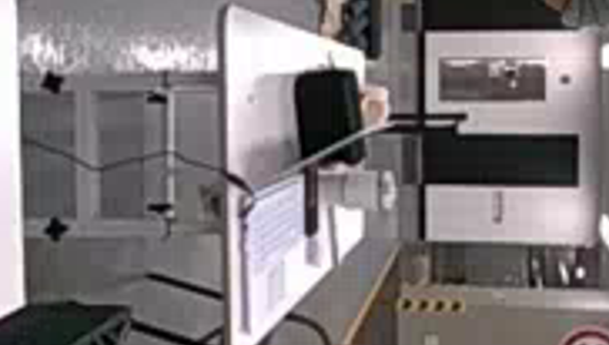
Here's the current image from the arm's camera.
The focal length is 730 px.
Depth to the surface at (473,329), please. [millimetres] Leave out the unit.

7250

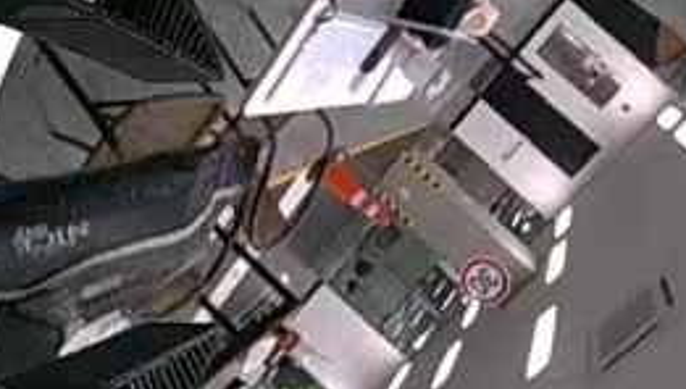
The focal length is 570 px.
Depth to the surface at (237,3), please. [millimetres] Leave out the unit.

2257

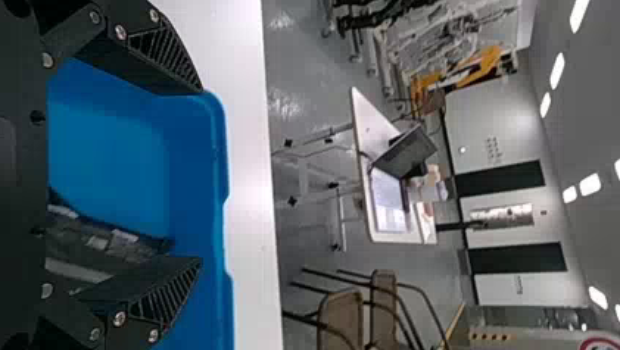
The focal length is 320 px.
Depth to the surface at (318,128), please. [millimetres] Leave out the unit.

2537

